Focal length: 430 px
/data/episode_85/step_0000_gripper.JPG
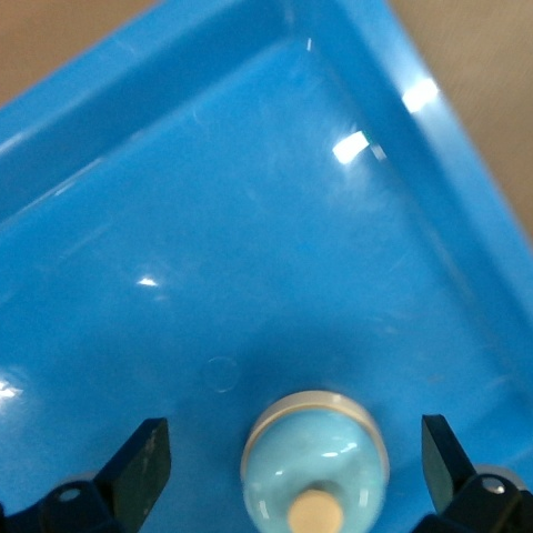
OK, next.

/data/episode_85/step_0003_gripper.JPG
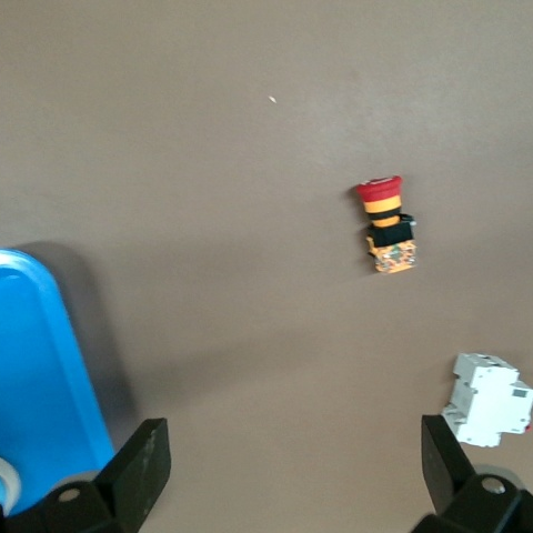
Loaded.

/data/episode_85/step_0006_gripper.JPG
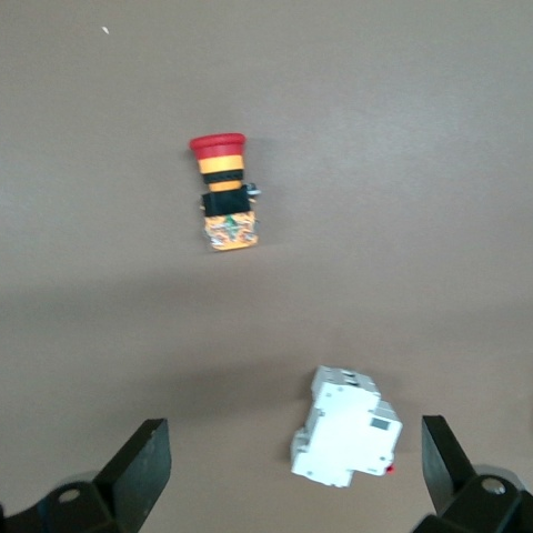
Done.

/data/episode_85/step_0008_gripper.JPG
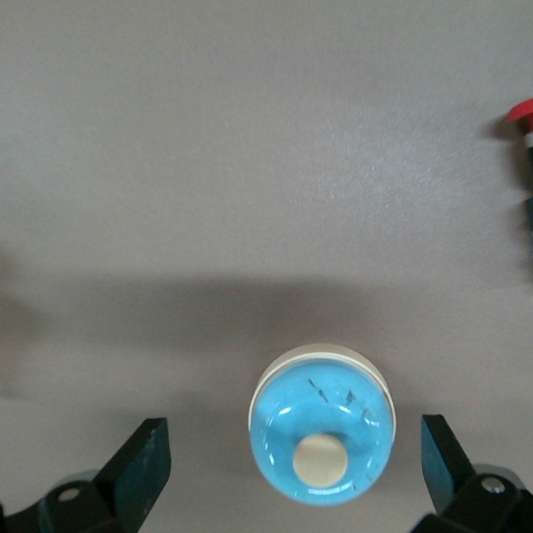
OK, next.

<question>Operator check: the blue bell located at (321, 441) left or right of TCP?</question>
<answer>right</answer>
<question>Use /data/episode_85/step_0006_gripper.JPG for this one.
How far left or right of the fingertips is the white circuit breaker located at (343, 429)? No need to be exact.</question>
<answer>right by 0.03 m</answer>
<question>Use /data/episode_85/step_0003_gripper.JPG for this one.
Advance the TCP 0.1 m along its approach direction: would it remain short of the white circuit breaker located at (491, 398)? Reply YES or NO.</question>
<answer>YES</answer>
